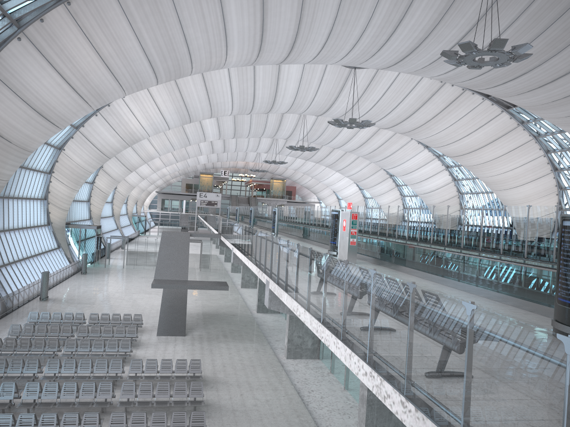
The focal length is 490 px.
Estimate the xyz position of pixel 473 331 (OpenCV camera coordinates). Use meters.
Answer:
(1.36, 0.85, 3.57)

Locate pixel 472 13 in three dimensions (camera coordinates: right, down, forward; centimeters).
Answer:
(1017, -1083, 2672)

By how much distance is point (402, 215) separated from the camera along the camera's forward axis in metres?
19.5

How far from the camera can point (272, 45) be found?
28.5m

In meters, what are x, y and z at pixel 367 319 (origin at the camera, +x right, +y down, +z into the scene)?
(0.94, 1.20, 5.60)

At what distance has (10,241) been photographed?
1320 inches

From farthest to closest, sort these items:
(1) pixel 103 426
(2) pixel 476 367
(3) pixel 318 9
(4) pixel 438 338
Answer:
(3) pixel 318 9 > (1) pixel 103 426 > (4) pixel 438 338 > (2) pixel 476 367

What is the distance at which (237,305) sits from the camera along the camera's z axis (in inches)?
1339

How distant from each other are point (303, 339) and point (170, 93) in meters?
26.6

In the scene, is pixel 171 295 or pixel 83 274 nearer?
pixel 171 295

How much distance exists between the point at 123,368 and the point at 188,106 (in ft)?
97.8

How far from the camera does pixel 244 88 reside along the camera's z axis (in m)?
43.1

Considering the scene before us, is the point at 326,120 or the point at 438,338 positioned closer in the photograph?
the point at 438,338

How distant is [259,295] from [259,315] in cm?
137

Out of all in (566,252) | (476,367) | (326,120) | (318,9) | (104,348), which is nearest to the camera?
(476,367)

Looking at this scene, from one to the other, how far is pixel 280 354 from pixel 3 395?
11777 mm

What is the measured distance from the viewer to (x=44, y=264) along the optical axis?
1508 inches

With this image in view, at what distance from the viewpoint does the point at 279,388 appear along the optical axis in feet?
60.9

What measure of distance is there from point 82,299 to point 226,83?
21104mm

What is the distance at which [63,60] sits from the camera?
2378 centimetres

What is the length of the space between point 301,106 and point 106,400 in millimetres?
36628

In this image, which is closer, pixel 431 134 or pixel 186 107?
pixel 186 107

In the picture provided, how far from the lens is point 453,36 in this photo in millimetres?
28526
